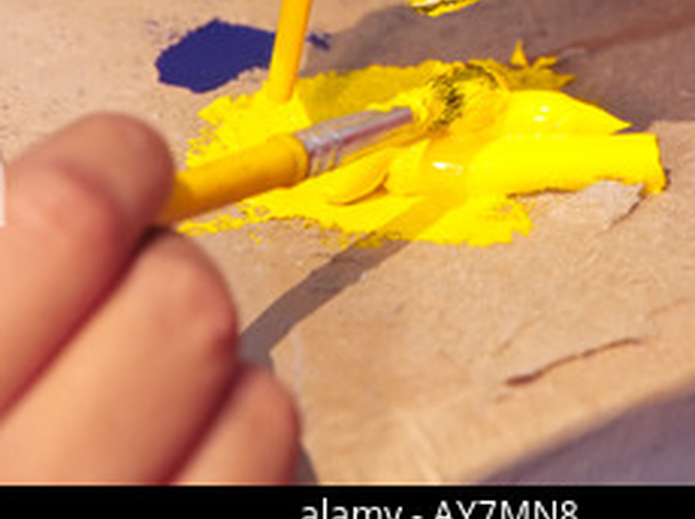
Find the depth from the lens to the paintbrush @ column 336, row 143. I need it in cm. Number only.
35.8
